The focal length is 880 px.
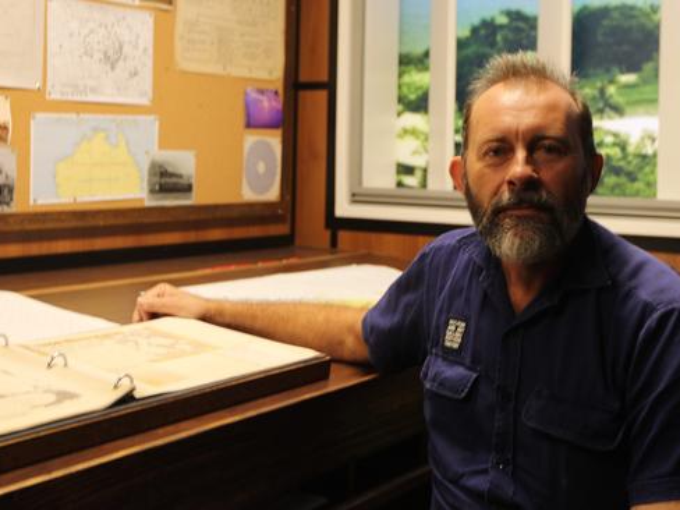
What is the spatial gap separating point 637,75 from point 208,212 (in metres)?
1.23

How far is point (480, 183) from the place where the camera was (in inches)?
48.1

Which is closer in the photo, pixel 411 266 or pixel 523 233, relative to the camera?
pixel 523 233

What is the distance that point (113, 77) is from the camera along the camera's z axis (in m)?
2.13

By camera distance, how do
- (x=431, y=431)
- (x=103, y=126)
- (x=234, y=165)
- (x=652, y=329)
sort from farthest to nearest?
(x=234, y=165) > (x=103, y=126) > (x=431, y=431) > (x=652, y=329)

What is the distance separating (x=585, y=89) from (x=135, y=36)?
49.0 inches

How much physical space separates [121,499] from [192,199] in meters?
1.48

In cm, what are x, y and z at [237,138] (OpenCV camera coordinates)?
(-29, -33, 252)

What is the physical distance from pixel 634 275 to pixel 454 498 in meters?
0.40

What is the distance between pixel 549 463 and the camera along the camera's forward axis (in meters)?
1.15

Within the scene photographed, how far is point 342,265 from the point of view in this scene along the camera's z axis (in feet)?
7.45

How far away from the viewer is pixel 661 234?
2142mm

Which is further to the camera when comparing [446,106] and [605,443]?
[446,106]

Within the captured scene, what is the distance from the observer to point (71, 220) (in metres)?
2.08

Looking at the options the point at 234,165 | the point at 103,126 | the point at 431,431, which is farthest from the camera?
the point at 234,165

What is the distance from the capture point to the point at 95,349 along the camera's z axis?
1.24m

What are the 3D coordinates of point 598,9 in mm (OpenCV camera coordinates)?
(721, -686, 2467)

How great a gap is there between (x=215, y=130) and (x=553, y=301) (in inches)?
57.9

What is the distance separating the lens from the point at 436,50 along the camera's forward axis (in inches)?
103

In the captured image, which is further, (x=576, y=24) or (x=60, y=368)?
(x=576, y=24)

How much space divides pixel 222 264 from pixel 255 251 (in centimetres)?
30

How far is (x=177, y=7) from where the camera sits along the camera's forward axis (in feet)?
7.49

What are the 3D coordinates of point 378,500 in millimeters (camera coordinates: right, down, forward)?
(68, 436, 1564)
